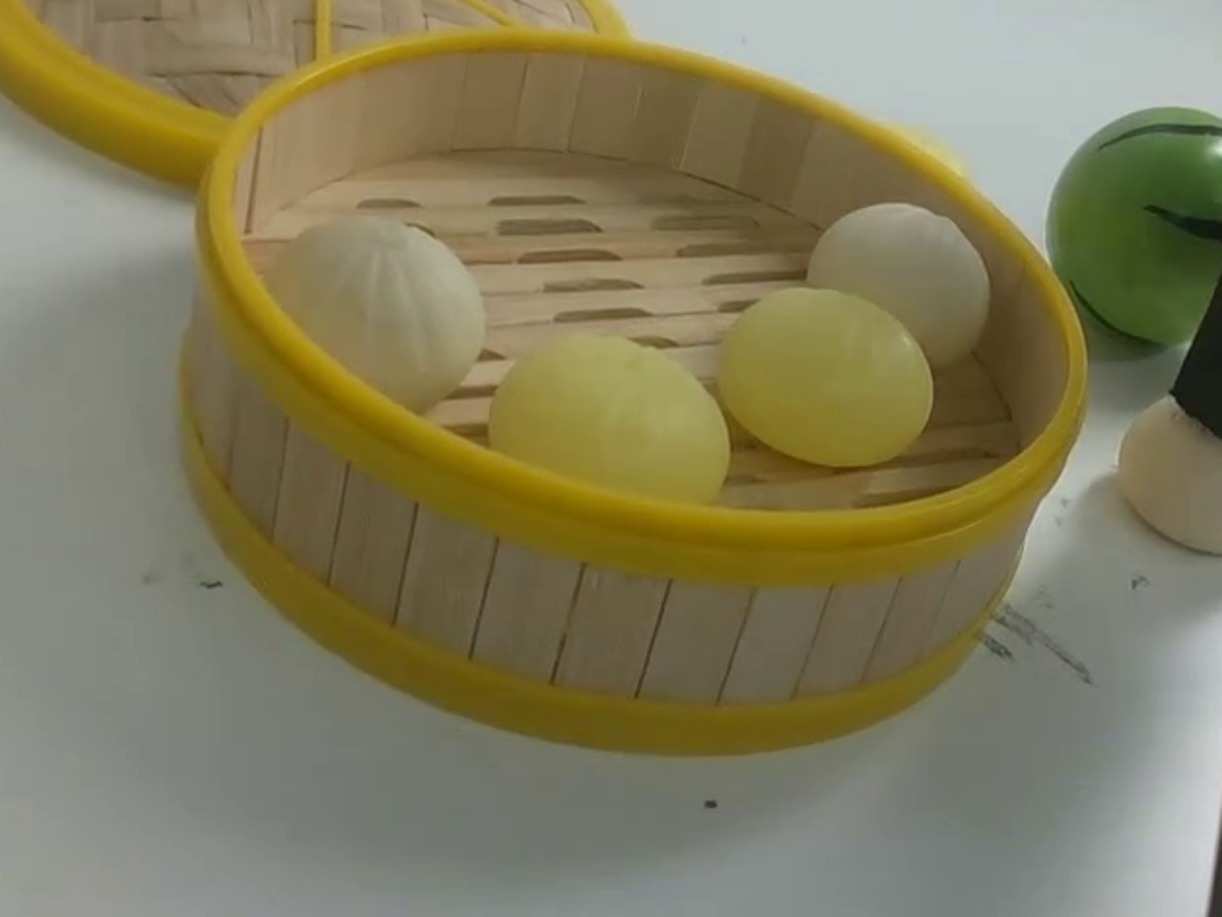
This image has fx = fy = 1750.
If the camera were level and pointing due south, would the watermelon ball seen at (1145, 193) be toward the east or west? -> West
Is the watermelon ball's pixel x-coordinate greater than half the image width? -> Yes
